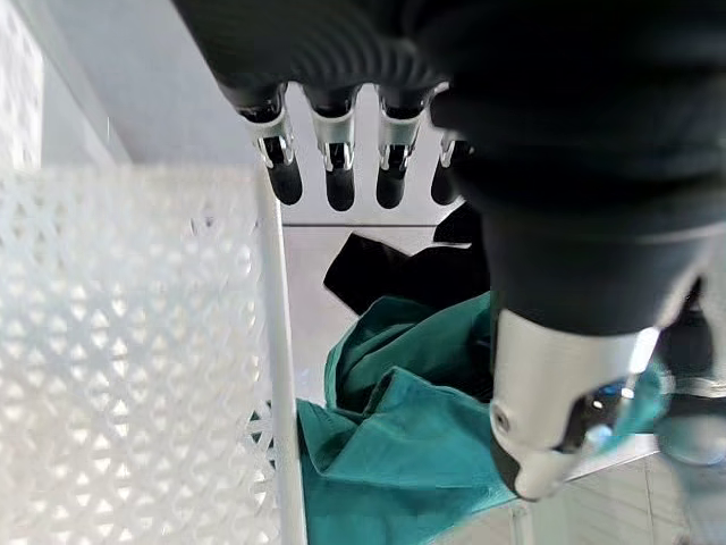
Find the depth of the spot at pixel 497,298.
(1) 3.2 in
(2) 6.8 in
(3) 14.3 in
1

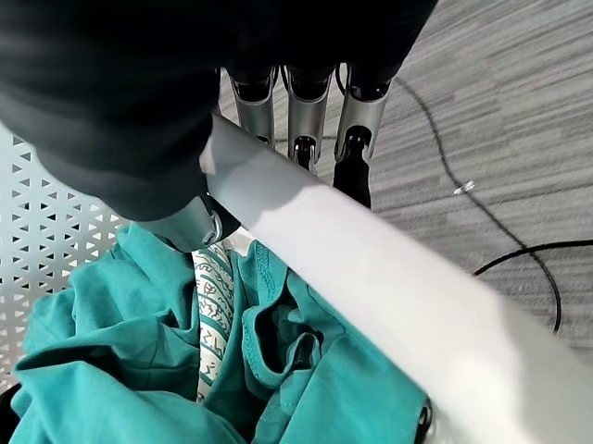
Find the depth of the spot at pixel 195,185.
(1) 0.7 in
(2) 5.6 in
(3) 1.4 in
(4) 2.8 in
4

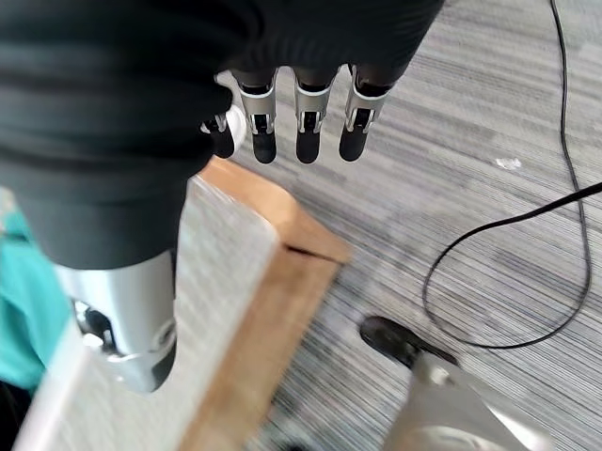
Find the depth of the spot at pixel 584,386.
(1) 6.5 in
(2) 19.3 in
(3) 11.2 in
2

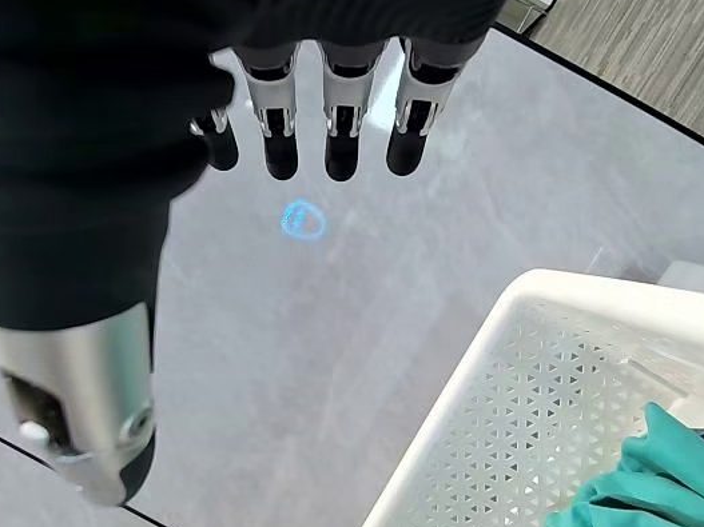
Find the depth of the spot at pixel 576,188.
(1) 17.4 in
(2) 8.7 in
1

